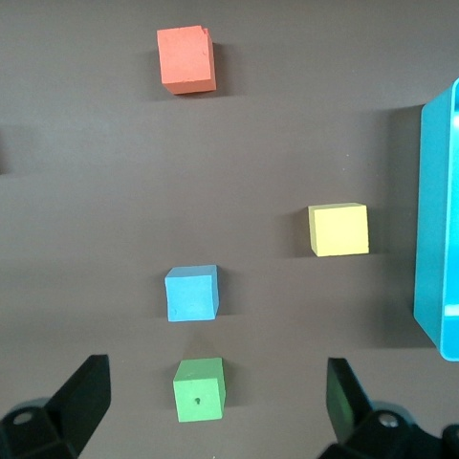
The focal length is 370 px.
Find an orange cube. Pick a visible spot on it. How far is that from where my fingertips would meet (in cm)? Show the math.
Where the fingertips would meet: pixel (221, 365), depth: about 16.4 cm
Orange cube: pixel (185, 47), depth: about 43.4 cm
Forward = object depth - fingertip depth = 43.4 - 16.4 = 27.0 cm
Right of the fingertips: about -6.1 cm
Down from the fingertips: about -27.6 cm
Total distance = sqrt(forward^2 + right^2 + down^2) = sqrt(27.0^2 + (-6.1)^2 + (-27.6)^2) = 39.1 cm
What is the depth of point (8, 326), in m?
0.560
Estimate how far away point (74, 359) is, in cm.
56.4
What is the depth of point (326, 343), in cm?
54.6
